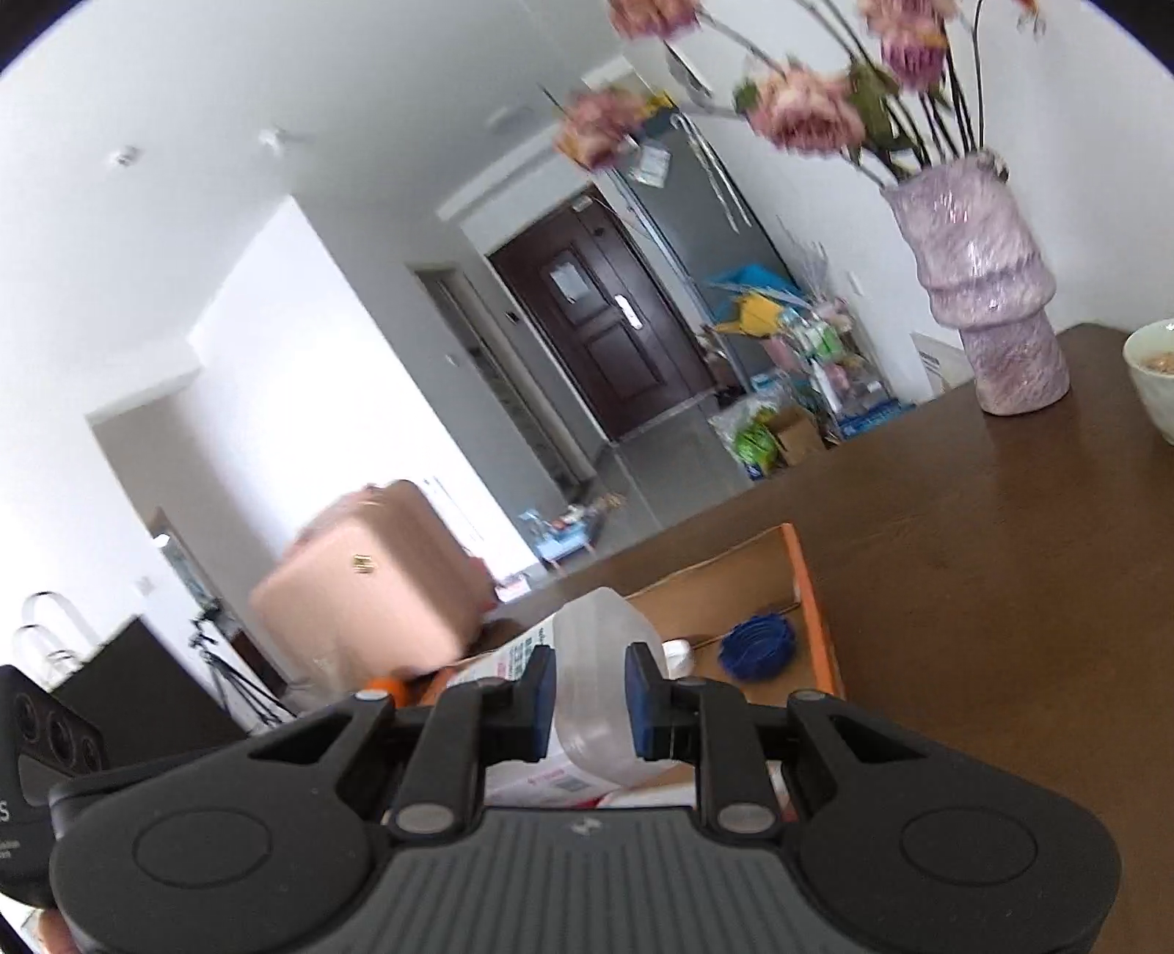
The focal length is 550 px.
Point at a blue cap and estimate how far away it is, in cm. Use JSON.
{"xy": [760, 637], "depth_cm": 34.7}
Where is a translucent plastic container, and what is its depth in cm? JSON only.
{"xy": [595, 676], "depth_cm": 14.1}
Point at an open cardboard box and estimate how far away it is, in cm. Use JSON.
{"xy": [811, 610], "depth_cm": 26.7}
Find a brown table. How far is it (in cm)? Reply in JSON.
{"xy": [991, 588], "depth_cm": 27.1}
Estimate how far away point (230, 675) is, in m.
2.240
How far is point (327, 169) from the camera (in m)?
2.300
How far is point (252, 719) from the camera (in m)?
2.317
